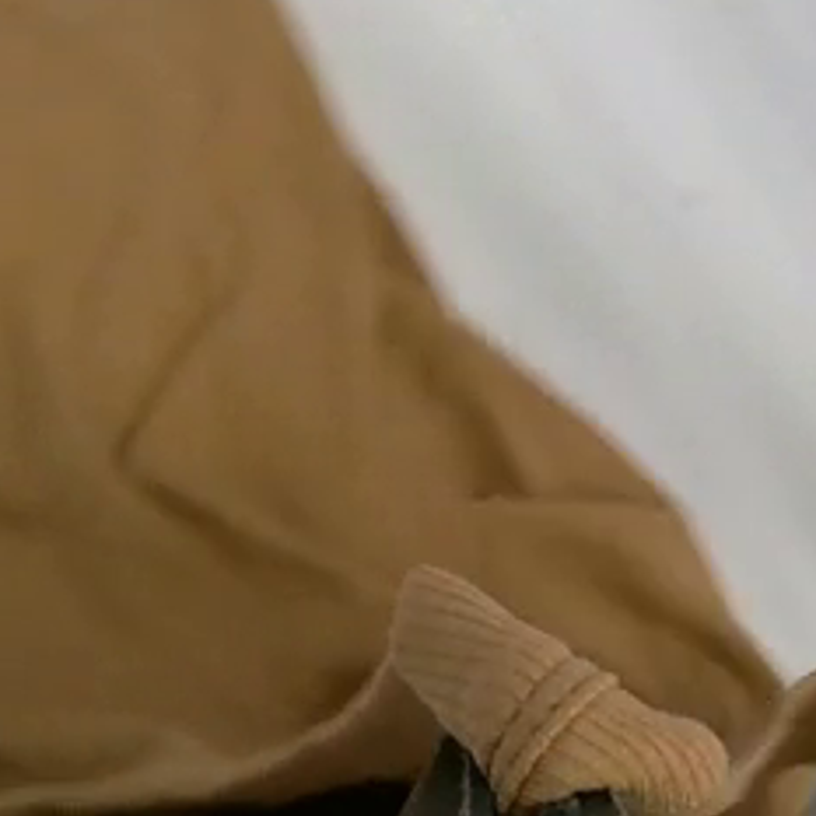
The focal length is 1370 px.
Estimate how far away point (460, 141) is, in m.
0.45
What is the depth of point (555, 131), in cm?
47.4
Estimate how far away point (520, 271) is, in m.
0.45
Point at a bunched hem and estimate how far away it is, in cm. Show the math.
Position in the image: (551, 716)
Opposite edges: (501, 800), (587, 659)
Size in pixels = sqrt((587 - 501)**2 + (800 - 659)**2) = 165 px
Physical size ~ 1.6 cm
Distance from the camera = focal length * physical size / size in pixels = 1370 * 1.6 / 165 = 13.3 cm
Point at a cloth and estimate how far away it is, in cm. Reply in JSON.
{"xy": [57, 422], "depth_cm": 34.2}
